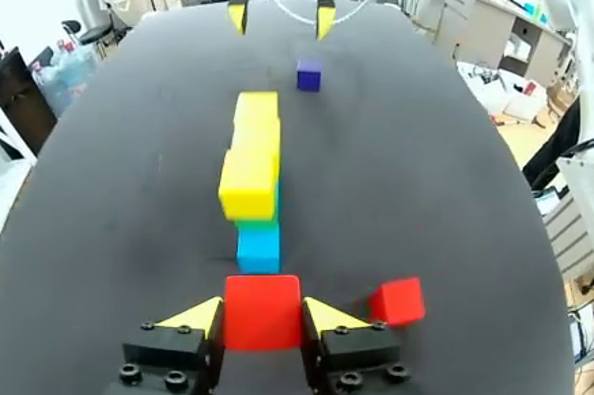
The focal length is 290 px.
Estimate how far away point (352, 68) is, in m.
0.392
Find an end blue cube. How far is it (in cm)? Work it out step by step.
Position in the image: (258, 240)
Edge pixels: (238, 248), (279, 248)
Span in pixels = 279 - 238 = 41 px
Physical span: about 3.0 cm
Depth = focal length * physical span / span in pixels = 290 * 3.0 / 41 = 21.2 cm
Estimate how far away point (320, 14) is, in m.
0.277
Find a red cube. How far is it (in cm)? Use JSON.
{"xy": [263, 303], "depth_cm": 10.6}
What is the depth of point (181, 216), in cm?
26.1
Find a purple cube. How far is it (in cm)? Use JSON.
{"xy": [307, 68], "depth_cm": 33.9}
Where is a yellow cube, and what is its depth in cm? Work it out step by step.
Position in the image: (246, 186)
Edge pixels: (248, 149), (248, 219)
Span in pixels = 219 - 149 = 70 px
Physical span: about 4.3 cm
Depth = focal length * physical span / span in pixels = 290 * 4.3 / 70 = 17.8 cm
